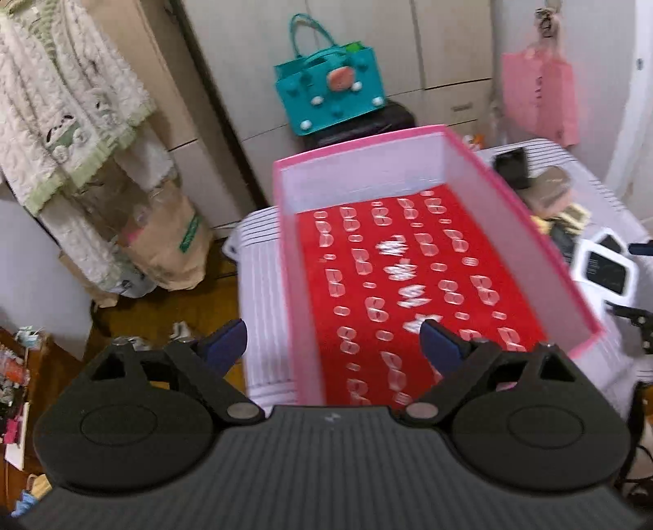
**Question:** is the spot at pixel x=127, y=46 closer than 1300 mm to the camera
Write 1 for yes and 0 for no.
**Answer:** 1

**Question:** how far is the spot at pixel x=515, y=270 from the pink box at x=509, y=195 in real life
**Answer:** About 7.5 cm

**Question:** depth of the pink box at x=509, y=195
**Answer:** About 23.8 cm

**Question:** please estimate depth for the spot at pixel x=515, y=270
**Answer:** About 26.1 cm

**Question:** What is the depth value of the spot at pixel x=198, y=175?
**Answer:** About 118.5 cm

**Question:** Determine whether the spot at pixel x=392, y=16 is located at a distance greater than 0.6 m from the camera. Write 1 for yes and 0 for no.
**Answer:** 1

